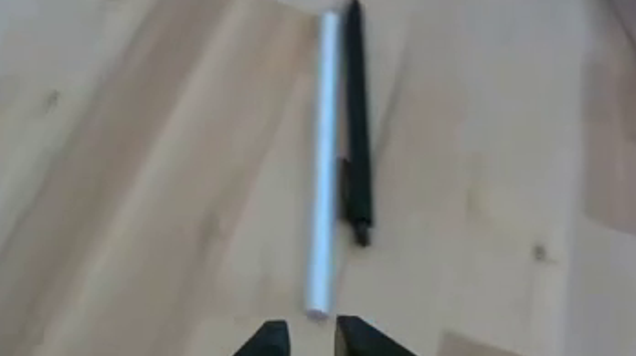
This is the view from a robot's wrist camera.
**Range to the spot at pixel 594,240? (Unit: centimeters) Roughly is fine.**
26cm from the camera.

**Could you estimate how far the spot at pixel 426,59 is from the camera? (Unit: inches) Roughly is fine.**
12in.

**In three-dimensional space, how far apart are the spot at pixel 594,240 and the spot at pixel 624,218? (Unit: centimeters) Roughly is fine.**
Best guess: 2cm.

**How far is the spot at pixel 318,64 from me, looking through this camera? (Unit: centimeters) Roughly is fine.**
Roughly 29cm.

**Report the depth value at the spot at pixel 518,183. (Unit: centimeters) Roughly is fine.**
Close to 27cm.

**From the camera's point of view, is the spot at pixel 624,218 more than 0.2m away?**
Yes.

